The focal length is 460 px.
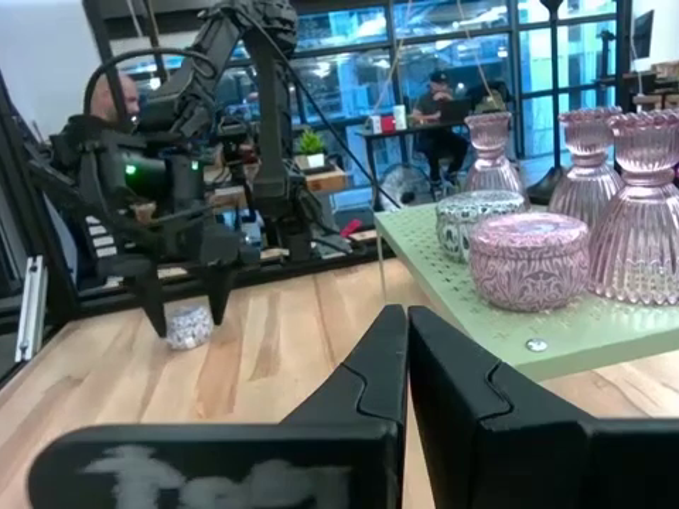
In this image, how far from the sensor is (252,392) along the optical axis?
0.455 m

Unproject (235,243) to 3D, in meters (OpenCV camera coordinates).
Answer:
(-0.116, -0.012, 0.527)

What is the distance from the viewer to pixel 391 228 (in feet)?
1.414

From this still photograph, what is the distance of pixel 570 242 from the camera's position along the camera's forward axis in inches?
8.72

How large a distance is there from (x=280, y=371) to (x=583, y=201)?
0.332m

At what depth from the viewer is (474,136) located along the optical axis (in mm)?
394

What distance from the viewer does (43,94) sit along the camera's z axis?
350.2 cm

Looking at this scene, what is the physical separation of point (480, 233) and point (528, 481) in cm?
20.6

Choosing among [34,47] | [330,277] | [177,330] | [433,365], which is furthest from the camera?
[34,47]

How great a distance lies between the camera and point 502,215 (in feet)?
0.865

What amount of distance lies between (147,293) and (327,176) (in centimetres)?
129.1

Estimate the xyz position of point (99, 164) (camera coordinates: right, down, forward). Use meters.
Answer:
(-0.242, -0.091, 0.478)

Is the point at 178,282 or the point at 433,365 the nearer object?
the point at 433,365

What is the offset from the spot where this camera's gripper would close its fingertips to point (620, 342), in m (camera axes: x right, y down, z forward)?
(0.108, 0.022, 0.088)

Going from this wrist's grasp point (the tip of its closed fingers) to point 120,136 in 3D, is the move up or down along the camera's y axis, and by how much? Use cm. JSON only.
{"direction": "up", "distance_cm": 13.9}

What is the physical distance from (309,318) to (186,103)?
11.55 inches

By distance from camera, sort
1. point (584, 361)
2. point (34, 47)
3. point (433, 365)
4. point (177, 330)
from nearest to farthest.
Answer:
1. point (433, 365)
2. point (584, 361)
3. point (177, 330)
4. point (34, 47)

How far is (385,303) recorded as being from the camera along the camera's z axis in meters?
0.597

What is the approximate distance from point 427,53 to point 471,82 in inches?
20.54

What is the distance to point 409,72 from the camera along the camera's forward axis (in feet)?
14.414

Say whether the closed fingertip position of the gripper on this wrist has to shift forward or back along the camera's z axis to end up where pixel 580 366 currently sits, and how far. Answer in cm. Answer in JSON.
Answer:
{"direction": "forward", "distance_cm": 8.8}

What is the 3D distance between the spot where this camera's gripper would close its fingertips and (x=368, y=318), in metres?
0.458

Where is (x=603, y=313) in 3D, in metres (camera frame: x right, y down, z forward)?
(0.133, 0.030, 0.221)

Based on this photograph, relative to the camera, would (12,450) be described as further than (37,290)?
No

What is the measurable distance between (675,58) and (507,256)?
4311mm

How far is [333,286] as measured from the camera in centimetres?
68.1

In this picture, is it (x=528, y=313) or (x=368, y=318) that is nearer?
(x=528, y=313)
